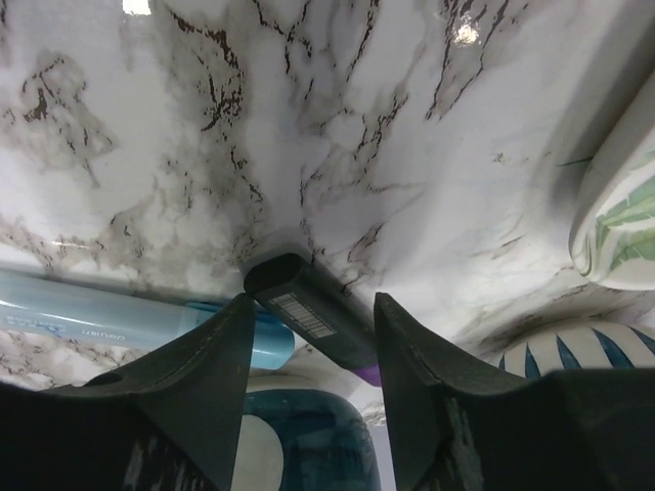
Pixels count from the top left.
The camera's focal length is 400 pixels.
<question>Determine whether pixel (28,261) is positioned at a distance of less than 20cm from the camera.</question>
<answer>yes</answer>
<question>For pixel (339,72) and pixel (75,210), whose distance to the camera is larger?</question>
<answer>Pixel (75,210).</answer>
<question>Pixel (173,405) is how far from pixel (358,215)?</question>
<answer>About 7.3cm.</answer>
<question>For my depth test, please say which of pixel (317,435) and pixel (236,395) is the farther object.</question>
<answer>Looks like pixel (317,435).</answer>
